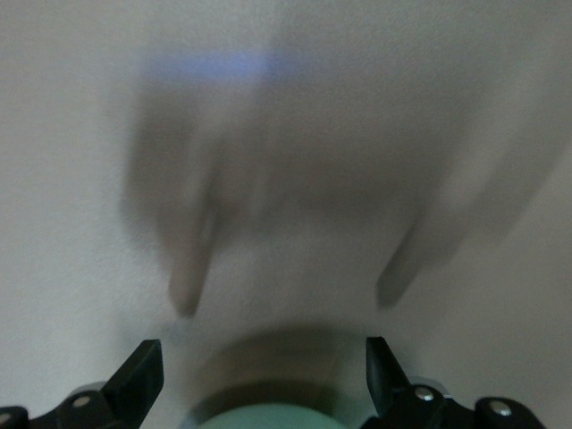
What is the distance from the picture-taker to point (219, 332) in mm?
164

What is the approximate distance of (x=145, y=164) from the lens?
0.125m

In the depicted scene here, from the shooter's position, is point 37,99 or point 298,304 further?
point 298,304

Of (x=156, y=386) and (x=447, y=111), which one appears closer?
(x=447, y=111)

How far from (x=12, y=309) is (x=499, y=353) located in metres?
0.236

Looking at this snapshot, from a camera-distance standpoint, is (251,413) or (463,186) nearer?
(463,186)

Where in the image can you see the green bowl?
(268, 418)

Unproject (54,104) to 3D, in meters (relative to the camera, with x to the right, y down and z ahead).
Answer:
(-0.078, -0.037, 0.115)

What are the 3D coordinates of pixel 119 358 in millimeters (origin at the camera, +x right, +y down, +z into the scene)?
(-84, 71, 170)

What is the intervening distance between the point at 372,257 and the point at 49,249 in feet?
0.439

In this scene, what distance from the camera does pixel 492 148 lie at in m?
0.127

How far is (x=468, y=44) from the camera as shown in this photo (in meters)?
0.111

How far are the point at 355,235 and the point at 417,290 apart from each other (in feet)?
0.141

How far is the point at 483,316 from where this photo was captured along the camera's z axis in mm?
166

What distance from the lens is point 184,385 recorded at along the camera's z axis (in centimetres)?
18.0

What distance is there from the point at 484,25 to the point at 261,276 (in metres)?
0.121

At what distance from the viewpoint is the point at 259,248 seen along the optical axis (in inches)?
5.64

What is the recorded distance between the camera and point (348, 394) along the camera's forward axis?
18.7 centimetres
